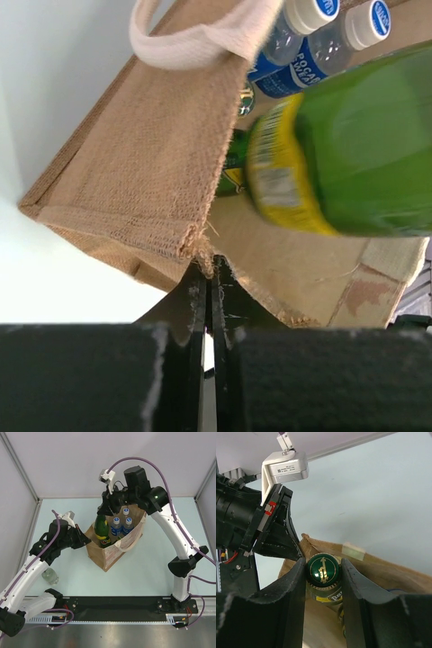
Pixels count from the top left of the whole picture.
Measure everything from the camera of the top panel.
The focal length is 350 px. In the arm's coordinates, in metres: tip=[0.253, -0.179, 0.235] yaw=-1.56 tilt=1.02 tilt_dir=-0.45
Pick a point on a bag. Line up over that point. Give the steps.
Bag: pixel (147, 171)
Spot straight below the gripper: (77, 236)
Error right in the picture ≈ -0.017 m (as if seen from straight overhead; perspective puts the point's pixel right of the landing spot)
Error up in the picture ≈ 0.039 m
Picture right, in the arm's axes = (cos(yaw), sin(yaw)) = (cos(-1.56), sin(-1.56)) = (0.011, -1.000)
Picture up, in the arm's axes = (-sin(yaw), cos(yaw)) = (1.000, 0.011)
Move = error right * picture right + error up * picture up = -0.017 * (0.011, -1.000) + 0.039 * (1.000, 0.011) = (0.039, 0.017) m
New position = tip + move = (0.253, -0.179) + (0.039, 0.017) = (0.292, -0.162) m
Length of the move = sqrt(0.039^2 + 0.017^2) = 0.043 m
Already lined up (within 0.02 m)? 0.043 >= 0.02, so no
